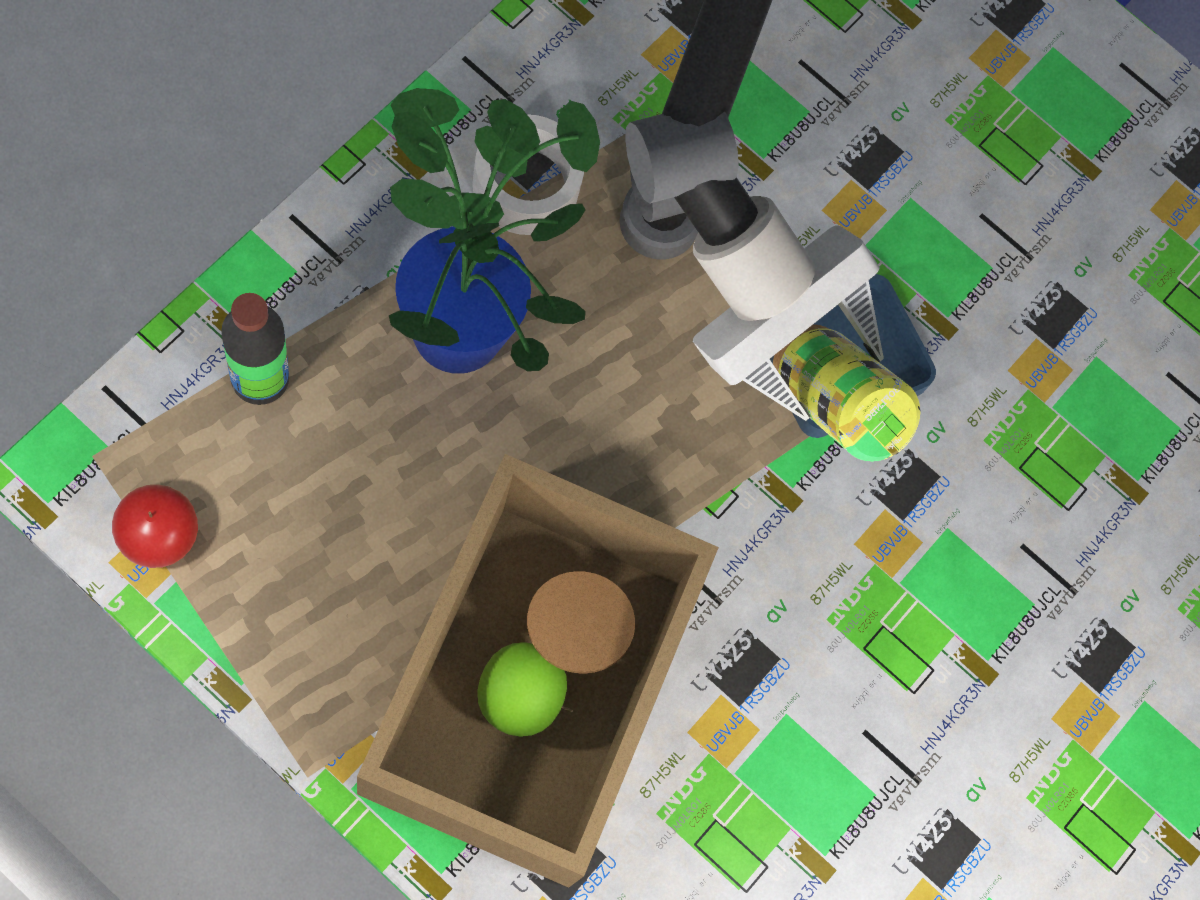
Prompt: Taking depth into account, what's the distance between the coaster at <581, 622> and the jar at <849, 393>? In feet, please. Tell me briefly.
Response: It comes to 1.2 ft.

Prompt: Taking depth into account, what's the distance between the surface at <275, 879> and the bottle at <255, 350>? In feet, please. Tell me briefly.
Response: It comes to 3.3 ft.

Prompt: Taking depth into account, what's the distance between the surface at <570, 617> and the surface at <775, 238>? In feet, please. Tell me briefly.
Response: It comes to 1.4 ft.

Prompt: Taking depth into account, what's the distance between the surface at <1092, 499> and the surface at <442, 830>? In feet, please. Tell me briefly.
Response: It comes to 2.3 ft.

Prompt: Taking depth into account, what's the distance between the surface at <792, 599> and the surface at <603, 779>? In feet, please. Tell me briefly.
Response: It comes to 0.9 ft.

Prompt: How far is the jar at <849, 393> from me, looking through this camera? In feet, please. Tell me briefly.
Response: Depth: 4.6 ft.

Prompt: What's the camera depth reading for the bottle at <255, 350>? In feet, please. Tell me briefly.
Response: Roughly 5.3 ft.

